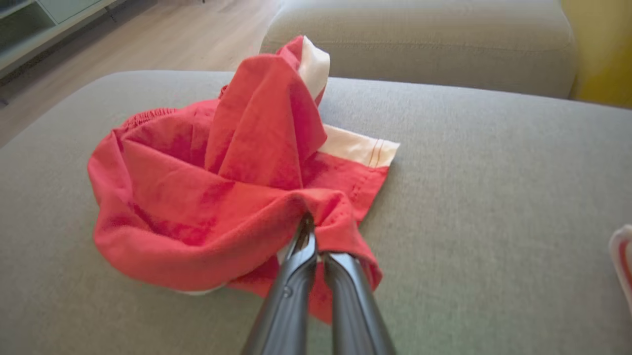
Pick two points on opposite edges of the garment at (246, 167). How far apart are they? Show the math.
Actual size ≈ 22.1 cm
Endpoints: (89, 177), (392, 159)
Apparent size = √((392 − 89)² + (177 − 159)²) = 304 px
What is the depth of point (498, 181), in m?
0.174
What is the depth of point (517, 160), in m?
0.183
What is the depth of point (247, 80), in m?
0.170
